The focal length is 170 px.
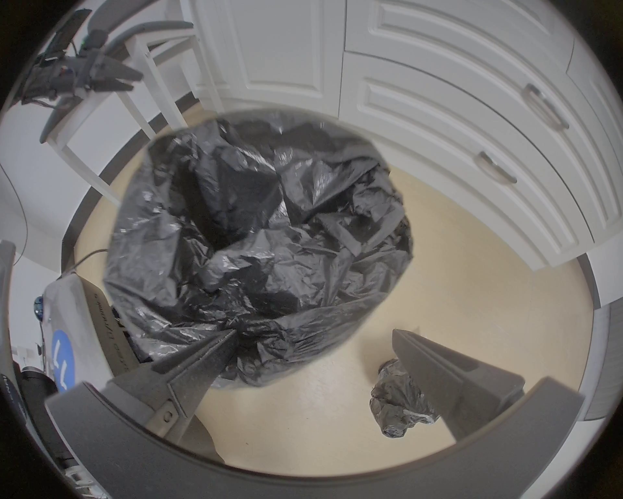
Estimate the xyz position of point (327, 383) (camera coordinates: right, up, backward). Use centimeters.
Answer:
(2.9, -23.9, -25.2)

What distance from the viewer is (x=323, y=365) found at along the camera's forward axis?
0.27 meters

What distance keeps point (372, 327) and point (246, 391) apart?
266mm

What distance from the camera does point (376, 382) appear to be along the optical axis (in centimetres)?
24.7

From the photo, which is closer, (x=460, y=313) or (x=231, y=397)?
(x=231, y=397)

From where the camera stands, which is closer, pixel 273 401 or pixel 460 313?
pixel 273 401

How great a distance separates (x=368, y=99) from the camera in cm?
29.5

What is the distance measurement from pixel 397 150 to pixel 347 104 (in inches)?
6.86

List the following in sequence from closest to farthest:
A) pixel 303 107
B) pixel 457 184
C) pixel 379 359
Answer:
pixel 379 359 → pixel 457 184 → pixel 303 107

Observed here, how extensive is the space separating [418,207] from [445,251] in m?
0.13

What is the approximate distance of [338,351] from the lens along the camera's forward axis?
10.73 inches

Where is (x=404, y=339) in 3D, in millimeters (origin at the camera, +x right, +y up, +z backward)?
(51, -49, -79)

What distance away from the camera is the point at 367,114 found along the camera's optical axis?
12.94 inches

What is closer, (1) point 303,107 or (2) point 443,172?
(2) point 443,172

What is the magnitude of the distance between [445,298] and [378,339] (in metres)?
0.17

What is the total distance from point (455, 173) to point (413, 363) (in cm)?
45.1

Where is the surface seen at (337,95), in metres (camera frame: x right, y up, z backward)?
(0.066, 0.382, -0.321)

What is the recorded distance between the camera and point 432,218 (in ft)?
1.18

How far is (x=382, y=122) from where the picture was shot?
0.32m

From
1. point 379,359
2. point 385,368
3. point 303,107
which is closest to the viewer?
point 385,368

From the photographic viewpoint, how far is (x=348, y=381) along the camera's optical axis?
25.2 cm

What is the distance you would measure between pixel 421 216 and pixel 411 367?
1.289ft

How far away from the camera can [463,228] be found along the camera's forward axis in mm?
347
